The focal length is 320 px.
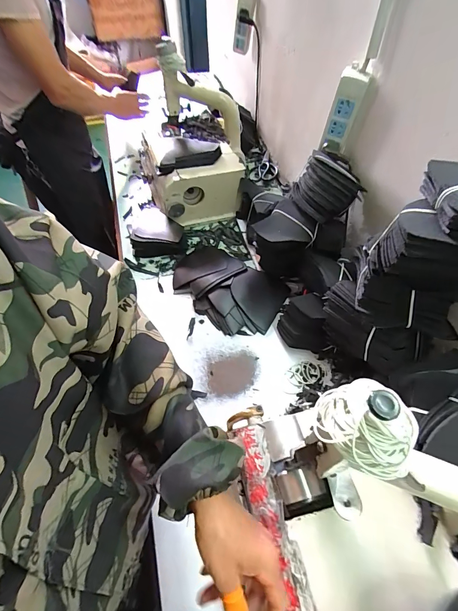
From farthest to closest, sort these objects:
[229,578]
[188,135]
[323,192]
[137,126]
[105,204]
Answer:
[137,126] > [105,204] > [188,135] > [323,192] > [229,578]

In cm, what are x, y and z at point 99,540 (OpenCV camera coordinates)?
(-13.2, 24.0, 33.1)

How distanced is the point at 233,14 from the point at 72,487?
1314 millimetres

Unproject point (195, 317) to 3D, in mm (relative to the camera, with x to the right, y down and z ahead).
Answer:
(-76, 26, 725)

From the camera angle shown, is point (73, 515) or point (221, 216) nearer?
point (73, 515)

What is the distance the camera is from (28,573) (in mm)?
237

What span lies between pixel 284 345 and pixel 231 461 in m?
0.397

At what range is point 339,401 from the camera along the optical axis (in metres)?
0.288

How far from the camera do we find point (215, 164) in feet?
2.702

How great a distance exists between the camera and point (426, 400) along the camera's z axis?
0.447 meters

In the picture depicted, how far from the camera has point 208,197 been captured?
866mm

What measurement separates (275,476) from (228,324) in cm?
35.1

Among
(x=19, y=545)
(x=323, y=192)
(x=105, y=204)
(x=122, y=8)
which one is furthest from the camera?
(x=122, y=8)

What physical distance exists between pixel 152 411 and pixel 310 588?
257 mm

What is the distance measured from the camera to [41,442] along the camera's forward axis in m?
0.269

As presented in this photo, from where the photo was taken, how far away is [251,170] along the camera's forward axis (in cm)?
107.2

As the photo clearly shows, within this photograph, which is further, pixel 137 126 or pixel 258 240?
pixel 137 126

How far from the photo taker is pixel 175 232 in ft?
2.826

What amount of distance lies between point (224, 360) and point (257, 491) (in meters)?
0.291

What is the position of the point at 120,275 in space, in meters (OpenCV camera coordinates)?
(-0.117, -0.032, 0.347)

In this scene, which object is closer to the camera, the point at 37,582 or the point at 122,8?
the point at 37,582

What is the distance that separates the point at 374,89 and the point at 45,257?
25.14 inches

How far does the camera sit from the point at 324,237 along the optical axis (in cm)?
65.2
